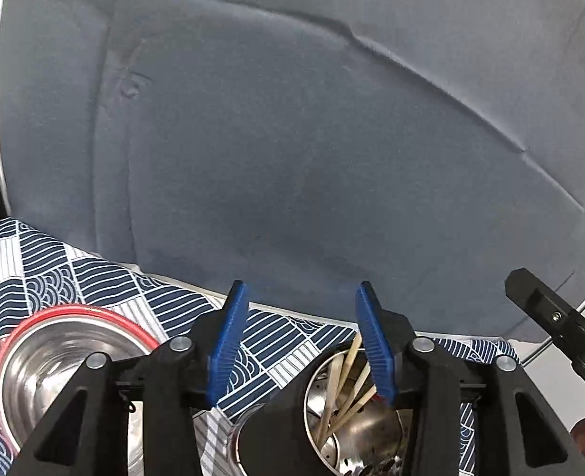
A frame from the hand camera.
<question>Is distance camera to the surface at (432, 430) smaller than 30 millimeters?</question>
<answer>nope</answer>
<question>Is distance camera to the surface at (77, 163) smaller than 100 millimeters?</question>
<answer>nope</answer>
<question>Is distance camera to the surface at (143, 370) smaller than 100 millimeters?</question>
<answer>yep</answer>
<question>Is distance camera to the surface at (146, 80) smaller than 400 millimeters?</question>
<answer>yep</answer>
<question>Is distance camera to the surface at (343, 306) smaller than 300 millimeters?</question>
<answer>nope</answer>
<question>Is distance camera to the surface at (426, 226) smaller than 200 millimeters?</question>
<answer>nope</answer>
